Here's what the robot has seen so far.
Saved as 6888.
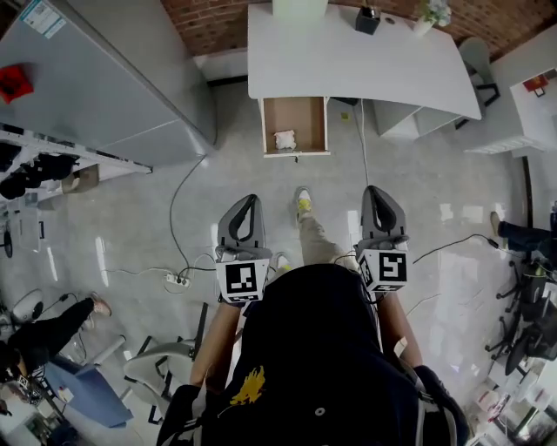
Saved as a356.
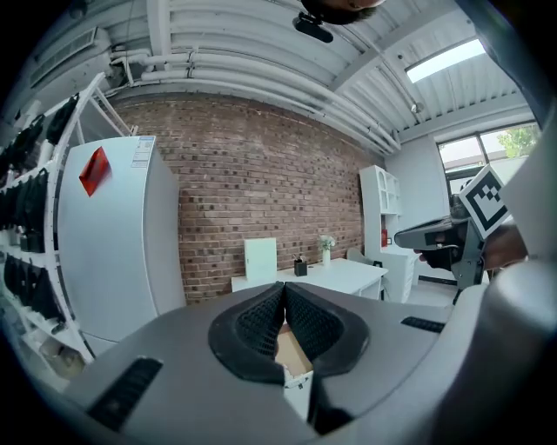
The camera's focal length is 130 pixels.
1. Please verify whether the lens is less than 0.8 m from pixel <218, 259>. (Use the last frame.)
no
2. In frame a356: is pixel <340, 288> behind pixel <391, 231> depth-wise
no
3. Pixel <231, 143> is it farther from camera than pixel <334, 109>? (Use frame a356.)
no
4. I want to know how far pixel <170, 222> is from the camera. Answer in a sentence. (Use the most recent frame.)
The camera is 0.748 m from pixel <170, 222>.
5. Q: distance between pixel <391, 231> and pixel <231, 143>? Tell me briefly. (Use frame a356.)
Around 2.830 m.
